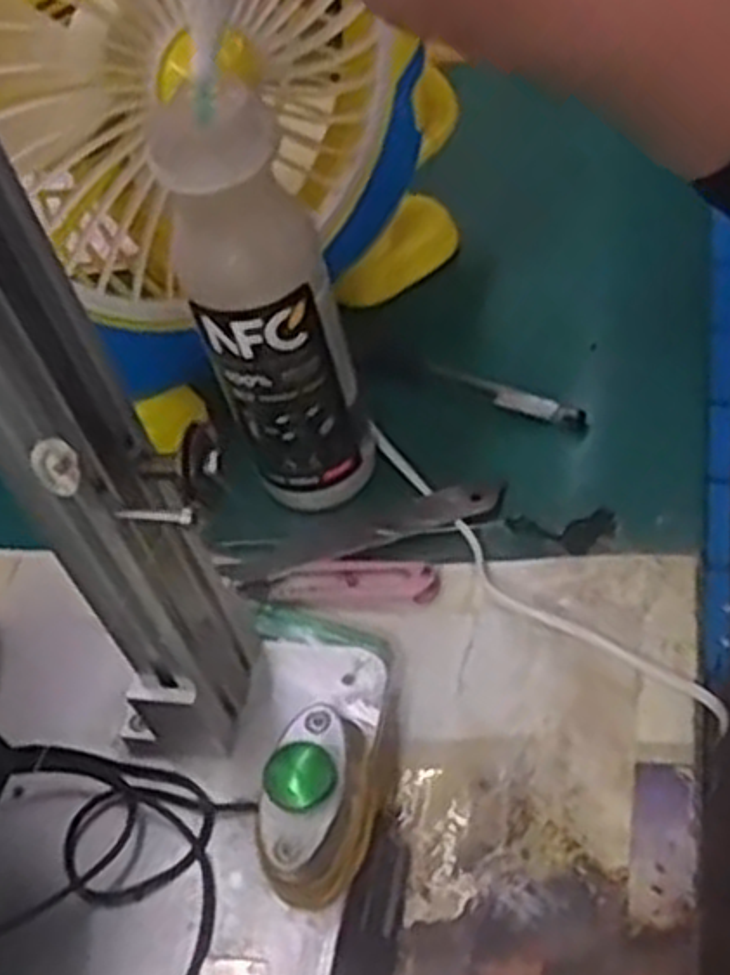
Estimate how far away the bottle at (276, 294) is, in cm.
42.8
